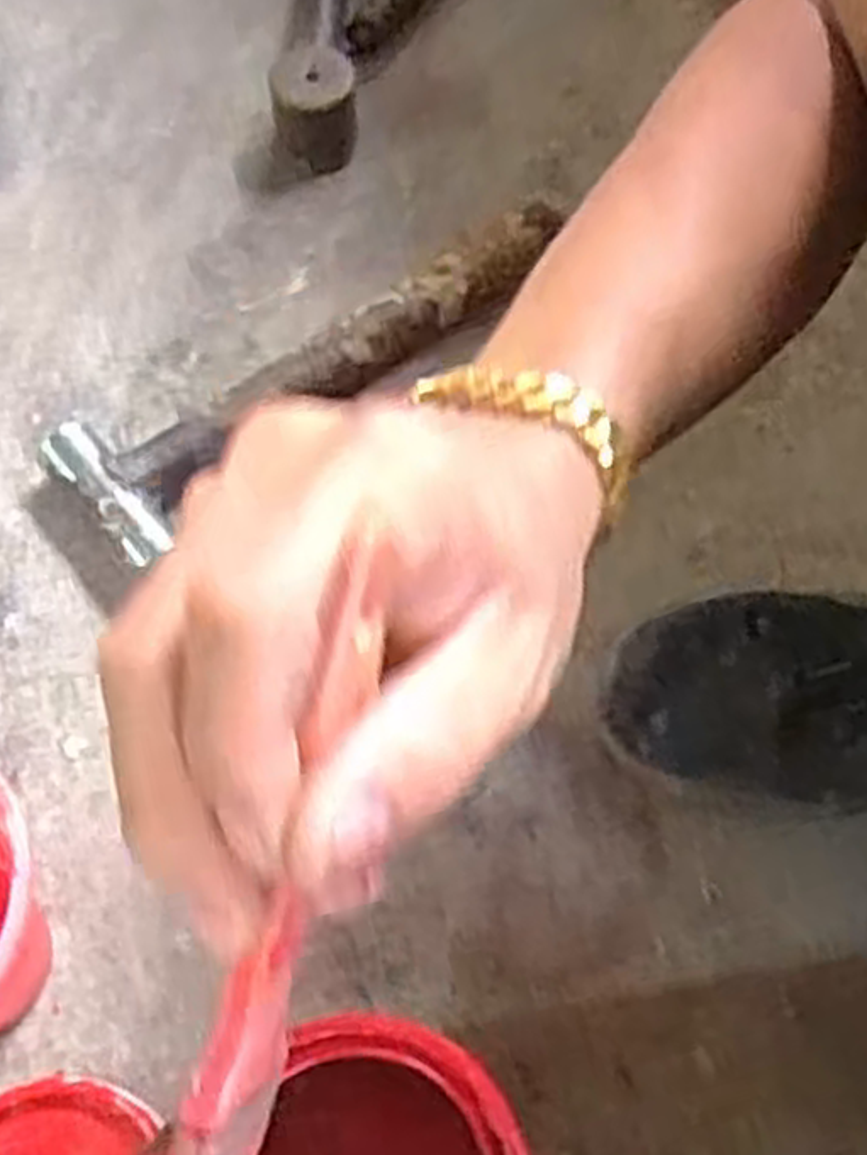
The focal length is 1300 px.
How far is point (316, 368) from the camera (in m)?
0.617
